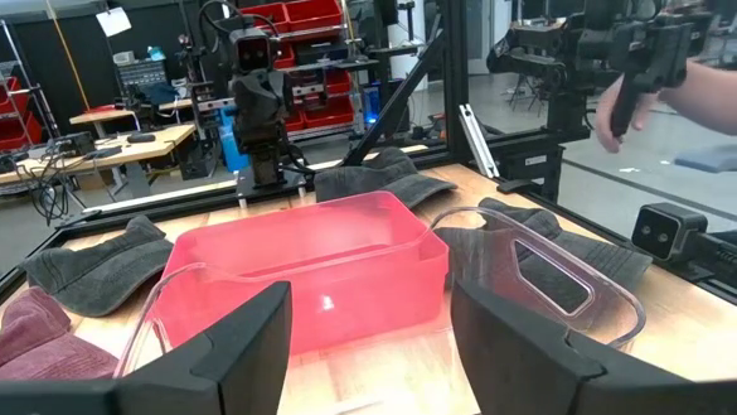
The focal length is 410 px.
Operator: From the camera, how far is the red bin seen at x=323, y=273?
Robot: roughly 334 mm
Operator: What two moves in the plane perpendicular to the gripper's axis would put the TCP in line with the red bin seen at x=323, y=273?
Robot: left: 23 mm and down: 91 mm
